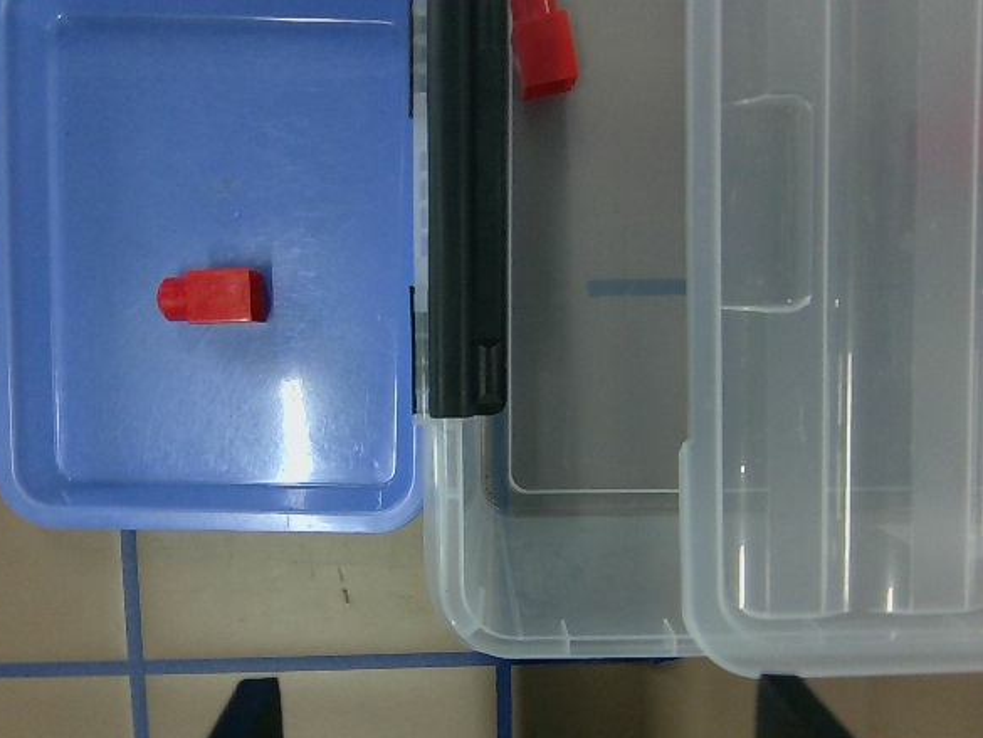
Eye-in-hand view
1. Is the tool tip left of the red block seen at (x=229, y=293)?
No.
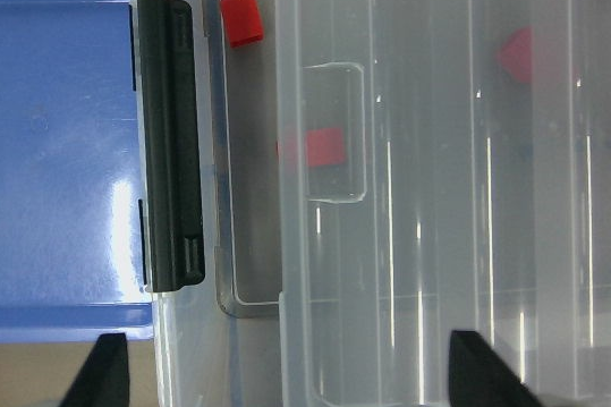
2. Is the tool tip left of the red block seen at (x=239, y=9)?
No.
